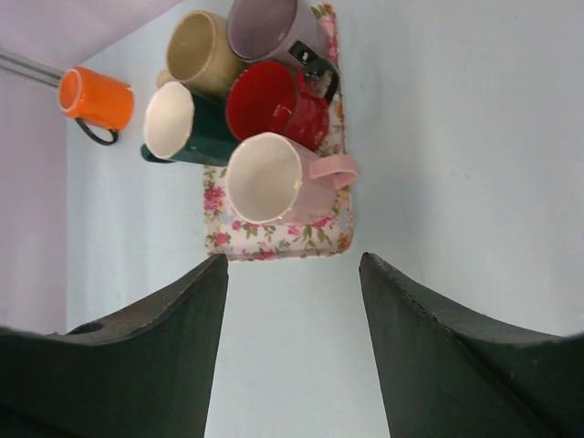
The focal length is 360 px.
tool tip to the pink mug located at (278, 182) along axis (mm): 183
forward distance from the jaw tips along the approach axis to the flowered tray located at (244, 241) (mm): 193
the red mug located at (272, 99) along-axis offset from fingertips (mm): 294
forward fingertip travel left to the greyish-mauve cup located at (303, 41) (mm): 287
the red mug located at (272, 99) left or right of hand: left
the greyish-mauve cup located at (303, 41) L-R distance from jaws (mm): right: 9
the pink mug located at (278, 182) lateral offset from the fingertips (mm): left: 16
the flowered tray located at (244, 241) L-R distance from jaws (mm): left: 66
